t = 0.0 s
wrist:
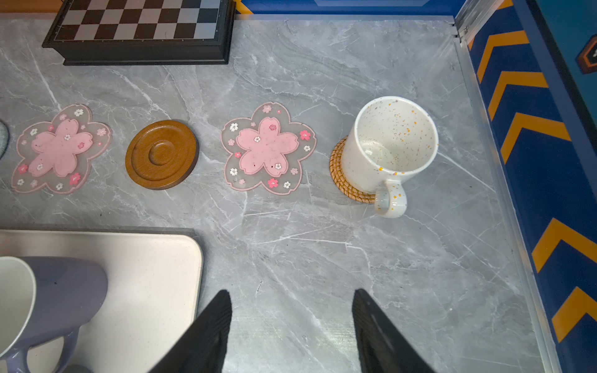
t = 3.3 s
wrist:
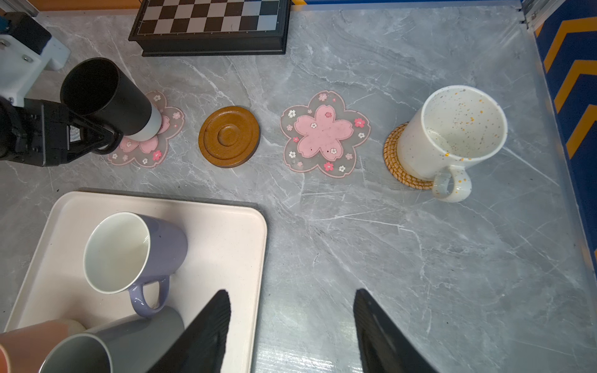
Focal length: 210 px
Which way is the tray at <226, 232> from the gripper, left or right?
Left
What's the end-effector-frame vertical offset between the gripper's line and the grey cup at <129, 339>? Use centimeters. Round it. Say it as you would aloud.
Fifteen centimetres down
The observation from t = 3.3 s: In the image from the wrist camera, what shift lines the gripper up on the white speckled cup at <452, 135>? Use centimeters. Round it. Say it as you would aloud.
Twenty-four centimetres right; one centimetre up
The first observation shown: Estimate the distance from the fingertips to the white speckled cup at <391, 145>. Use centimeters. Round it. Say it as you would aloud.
Twenty-seven centimetres
